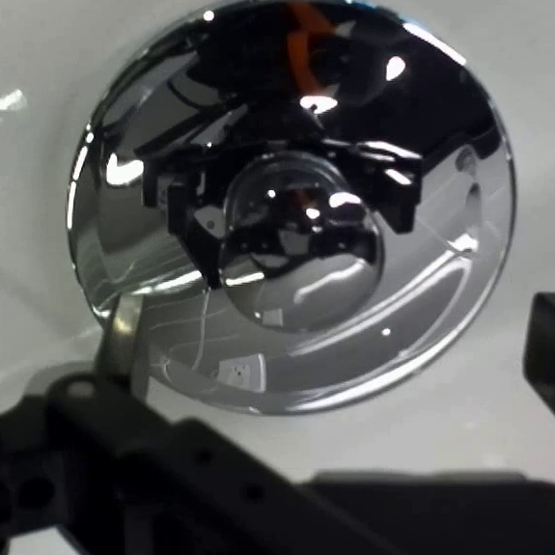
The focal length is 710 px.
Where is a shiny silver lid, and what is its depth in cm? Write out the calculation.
Pixel: (294, 99)
Edges: (68, 203), (513, 203)
Apparent span = 513 − 68 = 445 px
Physical span ≈ 12.8 cm
Depth = focal length × physical span / apparent span = 710 × 12.8 / 445 = 20.4 cm
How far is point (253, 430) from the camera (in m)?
0.244
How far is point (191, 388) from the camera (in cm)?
21.9
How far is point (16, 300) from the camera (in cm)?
22.9
